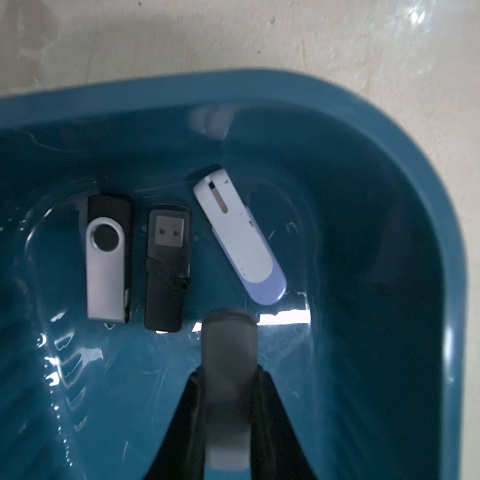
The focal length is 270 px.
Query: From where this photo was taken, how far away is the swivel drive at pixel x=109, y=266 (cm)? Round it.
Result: Roughly 11 centimeters from the viewpoint.
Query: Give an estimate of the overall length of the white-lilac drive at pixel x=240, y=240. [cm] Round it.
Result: Around 6 centimeters long.
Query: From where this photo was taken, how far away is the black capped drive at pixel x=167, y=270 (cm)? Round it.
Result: Its depth is about 11 centimeters.
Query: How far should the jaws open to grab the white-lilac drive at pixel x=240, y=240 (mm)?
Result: About 17 millimeters, judging by the image.
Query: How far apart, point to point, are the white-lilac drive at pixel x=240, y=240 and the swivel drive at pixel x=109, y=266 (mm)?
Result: ~56 millimeters
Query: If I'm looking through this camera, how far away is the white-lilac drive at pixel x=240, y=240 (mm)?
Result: About 111 millimeters from the camera.
